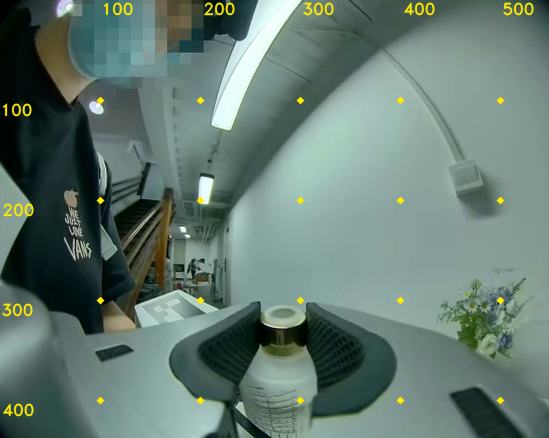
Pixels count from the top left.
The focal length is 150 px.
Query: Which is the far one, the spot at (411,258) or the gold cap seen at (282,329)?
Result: The spot at (411,258)
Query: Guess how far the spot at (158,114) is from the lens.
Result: About 1.281 meters
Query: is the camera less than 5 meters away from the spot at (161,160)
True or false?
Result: True
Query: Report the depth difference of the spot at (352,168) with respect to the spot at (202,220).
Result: About -3.958 meters
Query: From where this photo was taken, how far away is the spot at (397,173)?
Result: About 0.492 meters
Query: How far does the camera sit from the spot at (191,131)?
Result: About 1.889 meters
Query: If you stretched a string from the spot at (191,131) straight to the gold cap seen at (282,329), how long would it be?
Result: About 2.546 meters
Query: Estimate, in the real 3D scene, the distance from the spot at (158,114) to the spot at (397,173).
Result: About 2.182 meters
